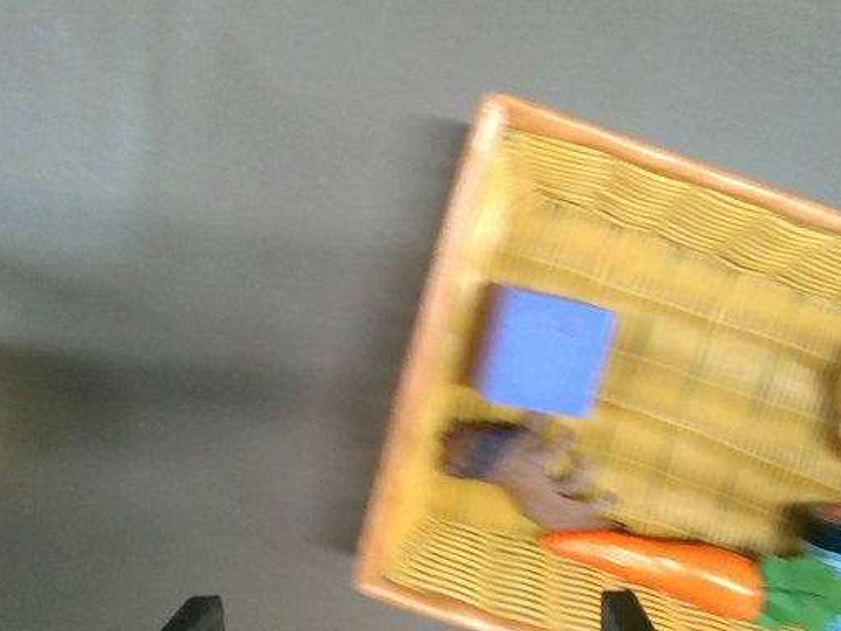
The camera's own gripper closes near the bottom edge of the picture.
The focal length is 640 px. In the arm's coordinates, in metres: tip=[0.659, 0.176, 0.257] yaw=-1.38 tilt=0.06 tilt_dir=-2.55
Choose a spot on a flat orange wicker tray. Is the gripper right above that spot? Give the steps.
Flat orange wicker tray: pixel (422, 450)
Where the gripper would land: (427, 418)
Offset right in the picture: about -0.004 m
Offset up in the picture: about -0.024 m
Picture right, in the arm's axes = (cos(yaw), sin(yaw)) = (cos(-1.38), sin(-1.38)) = (0.190, -0.982)
Picture up, in the arm's axes = (-sin(yaw), cos(yaw)) = (0.982, 0.190)
Move = offset right * picture right + offset up * picture up = -0.004 * (0.190, -0.982) + (-0.024) * (0.982, 0.190) = (-0.024, -0.001) m
Target = tip + move = (0.659, 0.176) + (-0.024, -0.001) = (0.635, 0.175) m
Distance to move = sqrt((-0.024)^2 + (-0.001)^2) = 0.024 m
Lined up (within 0.02 m)? 0.024 >= 0.02, so no
